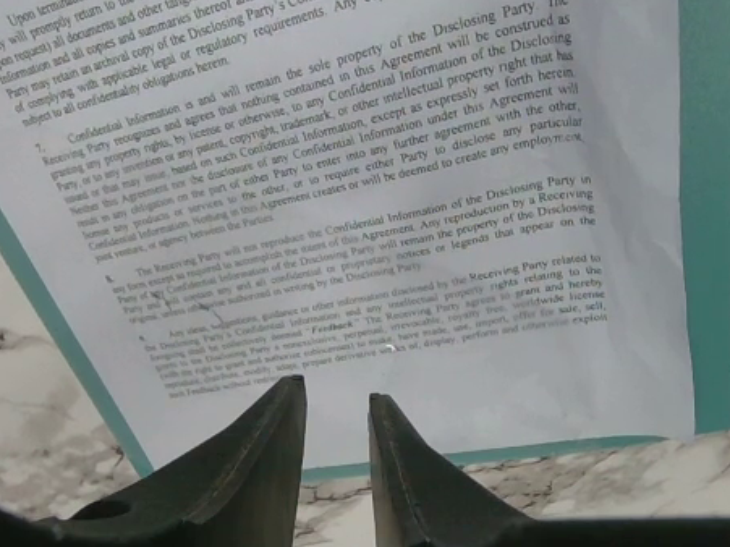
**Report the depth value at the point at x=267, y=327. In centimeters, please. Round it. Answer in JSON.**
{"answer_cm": 22}

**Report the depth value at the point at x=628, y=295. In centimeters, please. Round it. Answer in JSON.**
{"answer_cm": 20}

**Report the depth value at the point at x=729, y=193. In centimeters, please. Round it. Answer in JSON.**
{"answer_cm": 18}

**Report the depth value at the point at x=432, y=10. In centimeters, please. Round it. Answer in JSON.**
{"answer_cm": 17}

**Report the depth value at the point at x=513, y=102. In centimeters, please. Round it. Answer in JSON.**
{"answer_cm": 18}

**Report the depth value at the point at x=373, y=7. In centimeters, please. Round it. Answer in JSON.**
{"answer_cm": 17}

